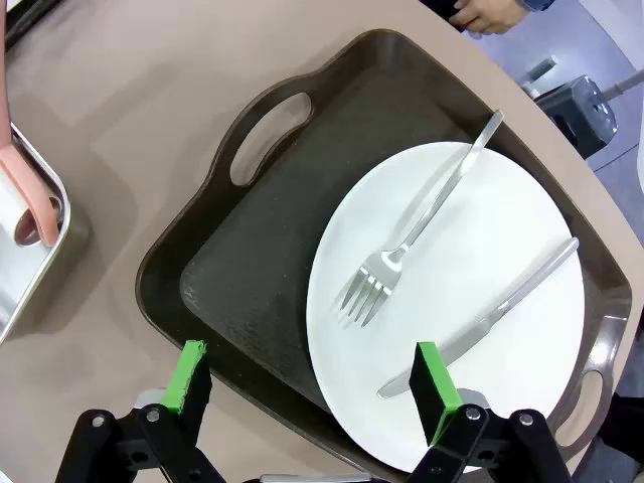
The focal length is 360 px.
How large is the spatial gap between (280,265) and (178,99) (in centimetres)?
14.7

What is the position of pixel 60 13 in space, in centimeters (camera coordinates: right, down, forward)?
(-25.2, -22.5, 22.9)

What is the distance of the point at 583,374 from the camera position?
0.289m

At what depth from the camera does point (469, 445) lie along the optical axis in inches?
3.10

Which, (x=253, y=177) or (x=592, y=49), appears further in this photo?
(x=592, y=49)

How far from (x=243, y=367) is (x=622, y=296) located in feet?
1.242

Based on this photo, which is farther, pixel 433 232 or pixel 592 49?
pixel 592 49

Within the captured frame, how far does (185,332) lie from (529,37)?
192.2cm

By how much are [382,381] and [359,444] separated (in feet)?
0.149

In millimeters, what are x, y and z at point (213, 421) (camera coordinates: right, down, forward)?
(-75, 118, 223)

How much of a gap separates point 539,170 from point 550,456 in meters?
0.269

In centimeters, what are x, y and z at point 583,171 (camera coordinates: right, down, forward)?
(28.1, -8.3, 31.9)

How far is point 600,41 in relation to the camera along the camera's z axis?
5.105 ft

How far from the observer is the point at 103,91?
0.233 metres

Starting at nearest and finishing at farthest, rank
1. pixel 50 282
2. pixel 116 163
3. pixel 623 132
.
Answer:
pixel 50 282
pixel 116 163
pixel 623 132

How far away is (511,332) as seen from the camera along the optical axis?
258 millimetres

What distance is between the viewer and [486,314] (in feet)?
0.840

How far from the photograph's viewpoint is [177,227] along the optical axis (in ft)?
0.692

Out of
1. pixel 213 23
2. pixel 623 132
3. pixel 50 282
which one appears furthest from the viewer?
pixel 623 132

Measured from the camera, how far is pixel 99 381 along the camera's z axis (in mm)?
209

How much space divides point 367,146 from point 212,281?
0.148 meters

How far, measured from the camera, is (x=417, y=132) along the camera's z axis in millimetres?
277
